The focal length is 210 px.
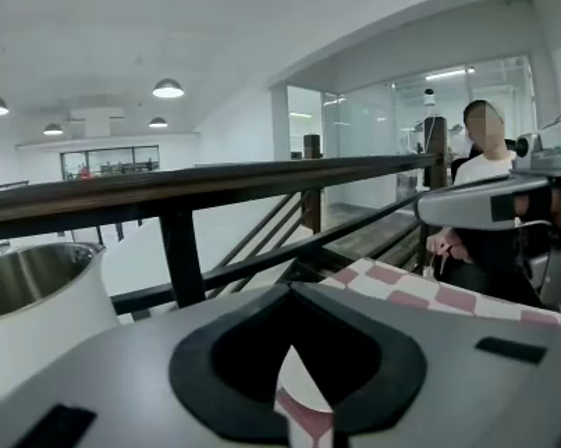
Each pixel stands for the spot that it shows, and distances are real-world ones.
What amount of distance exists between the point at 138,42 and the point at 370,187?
511.8cm

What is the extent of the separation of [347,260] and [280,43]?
267.1cm

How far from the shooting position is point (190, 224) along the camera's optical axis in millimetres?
377

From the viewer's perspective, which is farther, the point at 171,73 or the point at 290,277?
the point at 171,73

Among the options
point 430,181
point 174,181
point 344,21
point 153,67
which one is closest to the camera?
point 174,181

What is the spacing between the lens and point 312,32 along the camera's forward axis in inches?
63.14

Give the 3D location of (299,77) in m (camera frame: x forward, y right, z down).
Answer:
(2.745, 0.306, -2.279)

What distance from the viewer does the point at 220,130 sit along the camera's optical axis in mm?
4258

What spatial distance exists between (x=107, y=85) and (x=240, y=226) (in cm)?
477.0

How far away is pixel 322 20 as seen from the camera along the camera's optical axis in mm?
1451

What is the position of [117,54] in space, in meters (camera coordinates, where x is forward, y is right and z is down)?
(2.480, -3.092, -2.928)

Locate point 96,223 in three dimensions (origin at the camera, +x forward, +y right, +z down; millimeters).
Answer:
(281, -295, 13)

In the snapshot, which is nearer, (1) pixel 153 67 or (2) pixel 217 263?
(2) pixel 217 263

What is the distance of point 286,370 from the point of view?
281mm

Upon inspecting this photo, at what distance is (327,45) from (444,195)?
2.232 metres

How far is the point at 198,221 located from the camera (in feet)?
6.170

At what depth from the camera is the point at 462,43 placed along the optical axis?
1.512 meters

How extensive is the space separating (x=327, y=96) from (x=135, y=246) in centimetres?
415.9

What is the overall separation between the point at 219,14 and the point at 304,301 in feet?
12.878

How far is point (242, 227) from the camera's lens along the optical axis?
212.8cm

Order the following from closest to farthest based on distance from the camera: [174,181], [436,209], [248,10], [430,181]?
1. [436,209]
2. [174,181]
3. [430,181]
4. [248,10]

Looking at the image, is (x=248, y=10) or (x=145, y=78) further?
(x=145, y=78)

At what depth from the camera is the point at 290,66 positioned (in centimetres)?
202.6
